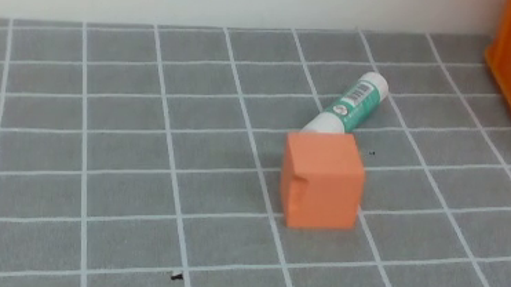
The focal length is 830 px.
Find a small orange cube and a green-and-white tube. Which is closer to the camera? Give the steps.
Small orange cube: pixel (324, 174), depth ≈ 42.0 cm
Green-and-white tube: pixel (364, 95), depth ≈ 51.8 cm
Depths: 42.0 < 51.8
Closer: small orange cube
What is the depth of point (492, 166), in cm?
50.1
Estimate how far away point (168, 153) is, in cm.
48.4
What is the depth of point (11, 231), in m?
0.422
